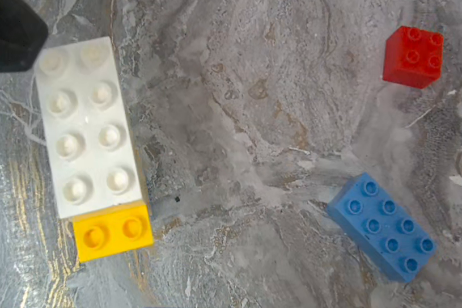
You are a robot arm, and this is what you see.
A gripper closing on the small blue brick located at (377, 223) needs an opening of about 36 mm.
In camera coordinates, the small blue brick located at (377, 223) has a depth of 246 mm.
